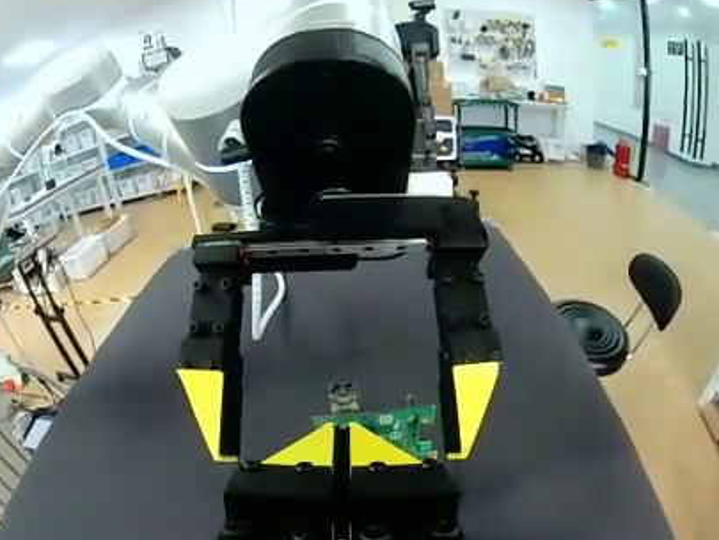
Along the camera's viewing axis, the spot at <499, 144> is 363.2 cm out.
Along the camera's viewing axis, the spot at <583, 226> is 238.7 cm out.
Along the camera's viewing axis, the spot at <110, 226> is 292.9 cm out.
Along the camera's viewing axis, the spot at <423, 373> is 39.5 cm out.
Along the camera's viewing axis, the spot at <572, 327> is 99.3 cm out.
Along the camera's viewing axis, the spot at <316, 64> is 11.0 cm out.
